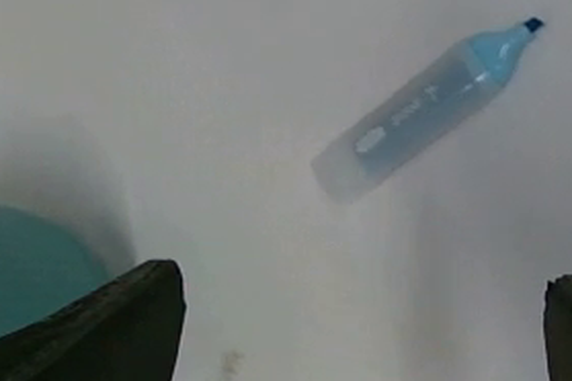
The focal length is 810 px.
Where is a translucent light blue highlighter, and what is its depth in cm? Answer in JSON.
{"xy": [480, 64], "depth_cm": 30.2}
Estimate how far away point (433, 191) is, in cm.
31.2
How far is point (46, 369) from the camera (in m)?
0.096
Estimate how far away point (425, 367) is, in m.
0.306
